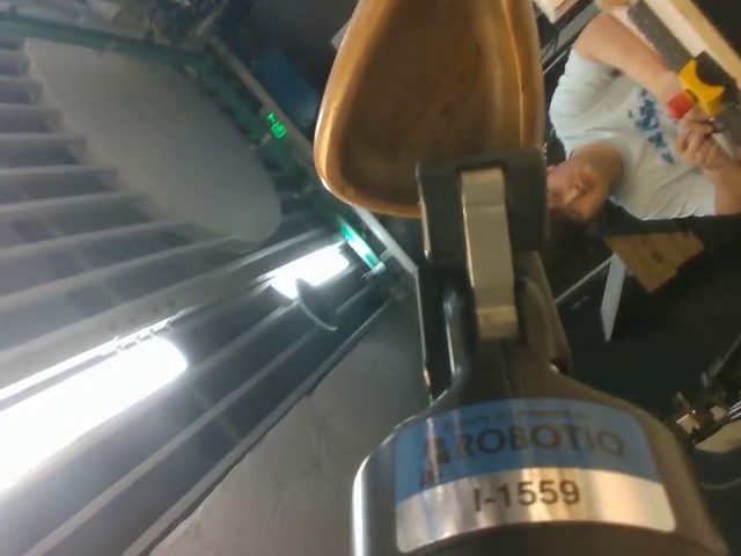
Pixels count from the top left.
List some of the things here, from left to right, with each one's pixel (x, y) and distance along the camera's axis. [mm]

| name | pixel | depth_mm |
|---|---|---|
| fluorescent ceiling light | [38, 428] | 2030 |
| green digital display | [278, 129] | 4735 |
| fluorescent ceiling light | [317, 268] | 4288 |

